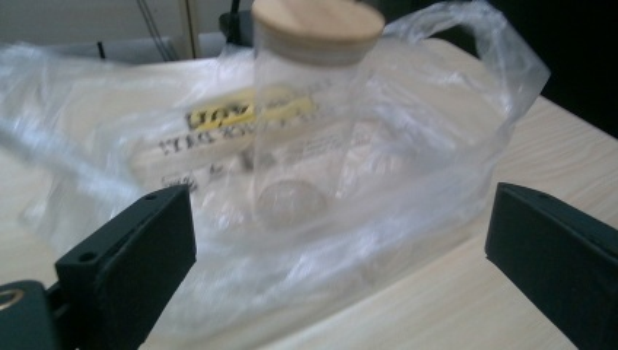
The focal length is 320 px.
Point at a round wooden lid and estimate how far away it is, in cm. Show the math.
Position in the image: (331, 25)
Edge pixels: (258, 27), (382, 27)
Apparent span = 382 - 258 = 124 px
Real span ≈ 6.2 cm
Depth = focal length × real span / apparent span = 320 × 6.2 / 124 = 16.0 cm
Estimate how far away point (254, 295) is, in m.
0.214
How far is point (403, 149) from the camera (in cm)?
33.5
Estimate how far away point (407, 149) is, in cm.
33.6
